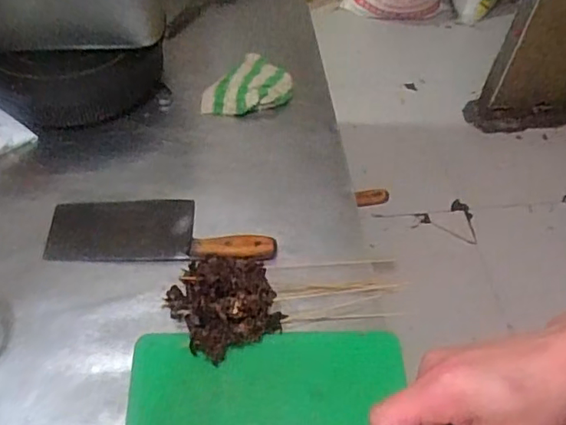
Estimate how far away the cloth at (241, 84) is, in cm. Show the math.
Opposite edges: (200, 102), (292, 78)
True size ≈ 16.1 cm
Size in the image = sqrt((292 - 200)^2 + (102 - 78)^2) = 95 px
Focal length ≈ 560 px
Depth = focal length * true size / size in the image = 560 * 16.1 / 95 = 94.9 cm
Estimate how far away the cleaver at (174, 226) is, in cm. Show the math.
Opposite edges: (47, 240), (276, 240)
True size ≈ 32.3 cm
Size in the image = 276 - 47 = 229 px
Depth = focal length * true size / size in the image = 560 * 32.3 / 229 = 79.0 cm
